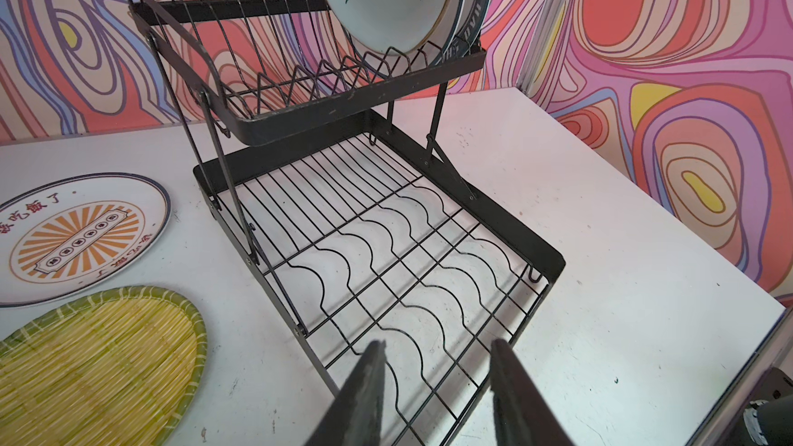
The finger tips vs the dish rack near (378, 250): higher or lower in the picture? In the picture, the finger tips appear lower than the dish rack near (378, 250).
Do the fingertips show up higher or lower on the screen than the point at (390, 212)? In the photo, the fingertips appear lower than the point at (390, 212).
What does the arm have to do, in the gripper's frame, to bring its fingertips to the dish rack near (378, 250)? It's 3.0 inches left, 6.7 inches down and 10.7 inches forward in the gripper's frame.
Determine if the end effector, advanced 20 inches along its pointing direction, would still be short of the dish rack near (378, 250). Nope.
